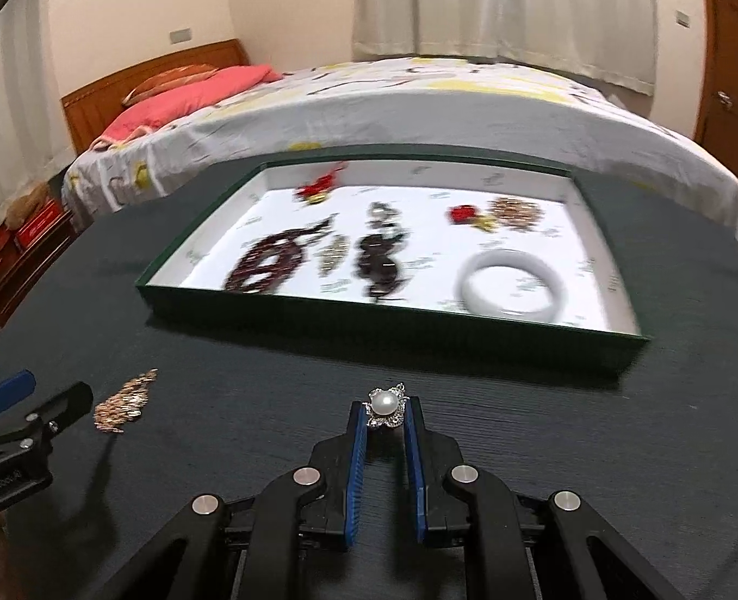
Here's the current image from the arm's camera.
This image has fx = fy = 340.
Is the pearl brooch at x=385, y=408 more than 200 millimetres from where the picture was taken?
a) No b) Yes
a
Guess how far the dark table at x=653, y=454 is from the lens.
a) 195 millimetres b) 649 millimetres c) 356 millimetres d) 107 millimetres
d
Identify whichever of the point at x=456, y=255 and the green tray at x=382, y=326 lies farther from the camera.
a) the point at x=456, y=255 b) the green tray at x=382, y=326
a
how much further is the point at x=417, y=49 than the point at x=608, y=373 from the cam
a) 2862 millimetres b) 1275 millimetres c) 1910 millimetres d) 851 millimetres
b
depth of the point at x=417, y=460
a) 82 millimetres b) 14 millimetres c) 46 millimetres d) 25 millimetres
a
